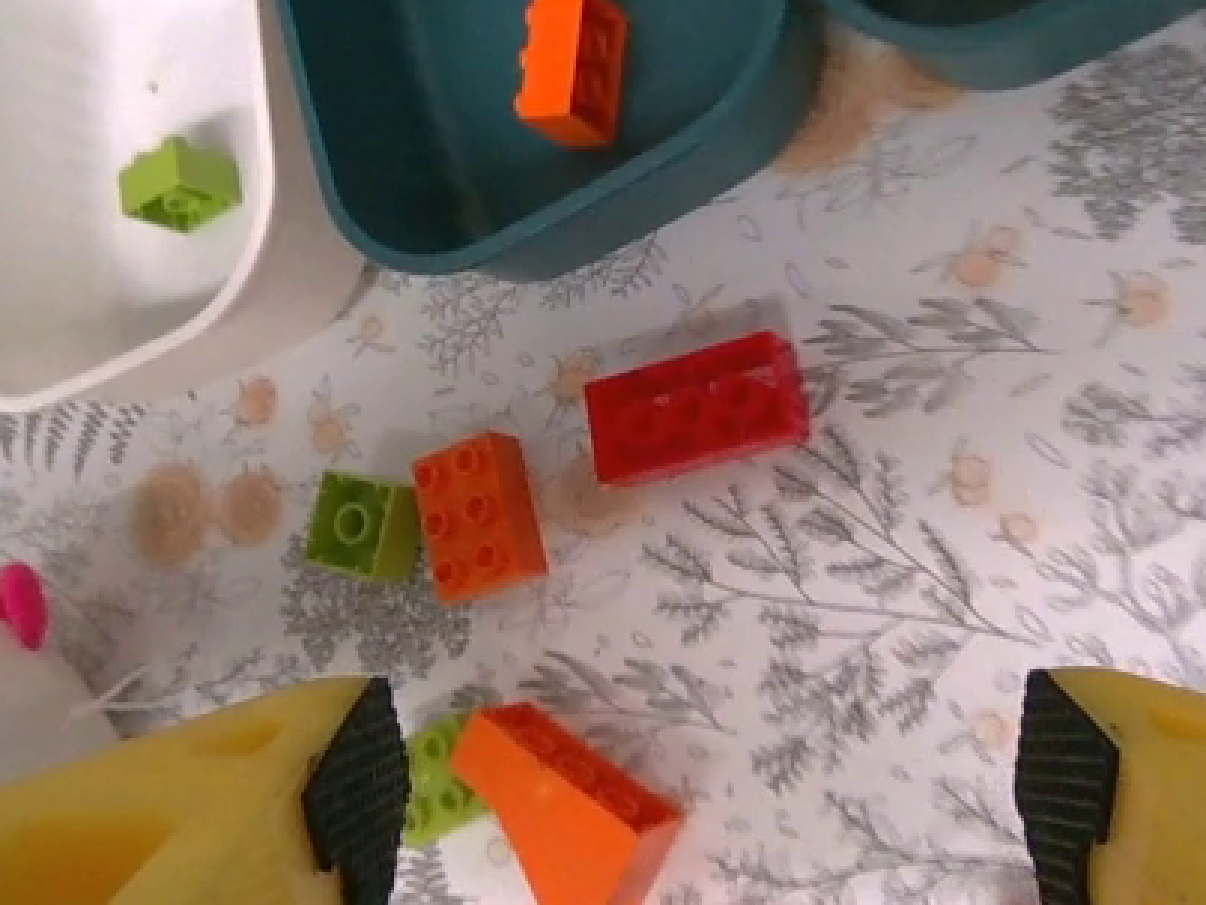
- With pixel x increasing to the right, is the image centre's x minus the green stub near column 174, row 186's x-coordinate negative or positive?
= positive
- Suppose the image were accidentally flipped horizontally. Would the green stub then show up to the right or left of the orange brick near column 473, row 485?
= right
